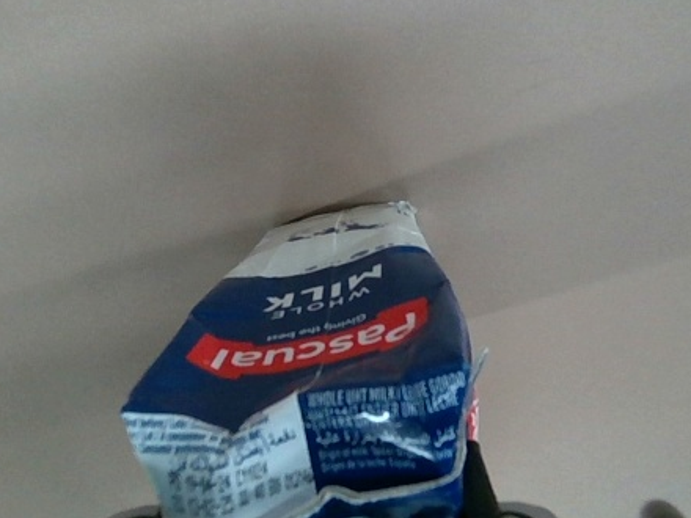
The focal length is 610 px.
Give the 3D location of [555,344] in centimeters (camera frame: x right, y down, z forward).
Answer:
(11.3, 4.6, 32.3)

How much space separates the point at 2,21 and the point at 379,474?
252mm

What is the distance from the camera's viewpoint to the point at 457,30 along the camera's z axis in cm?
25.5

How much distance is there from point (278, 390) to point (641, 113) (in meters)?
0.231

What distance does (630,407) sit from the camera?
0.341m

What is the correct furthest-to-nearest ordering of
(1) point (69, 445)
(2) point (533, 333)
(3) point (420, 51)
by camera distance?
(1) point (69, 445) > (2) point (533, 333) > (3) point (420, 51)

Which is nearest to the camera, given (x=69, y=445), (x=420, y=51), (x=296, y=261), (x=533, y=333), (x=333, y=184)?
(x=296, y=261)

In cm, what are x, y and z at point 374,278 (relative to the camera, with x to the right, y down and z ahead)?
(0.9, 0.6, 18.0)

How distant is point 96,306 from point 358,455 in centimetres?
24.6

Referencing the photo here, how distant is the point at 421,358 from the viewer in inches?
4.71

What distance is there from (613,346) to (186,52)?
26.1 cm

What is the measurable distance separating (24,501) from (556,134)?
371 millimetres

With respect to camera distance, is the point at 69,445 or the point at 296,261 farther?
the point at 69,445

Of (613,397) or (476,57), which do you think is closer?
(476,57)

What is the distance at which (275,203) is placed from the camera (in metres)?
0.292

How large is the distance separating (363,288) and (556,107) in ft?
0.500

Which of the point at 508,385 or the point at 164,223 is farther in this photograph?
the point at 508,385

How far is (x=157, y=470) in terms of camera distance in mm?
110

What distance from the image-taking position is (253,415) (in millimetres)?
108

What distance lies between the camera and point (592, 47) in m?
0.256

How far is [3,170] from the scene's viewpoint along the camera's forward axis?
11.33 inches

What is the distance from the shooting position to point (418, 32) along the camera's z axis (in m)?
0.256

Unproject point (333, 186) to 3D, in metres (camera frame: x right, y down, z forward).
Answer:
(-0.005, -0.034, 0.287)
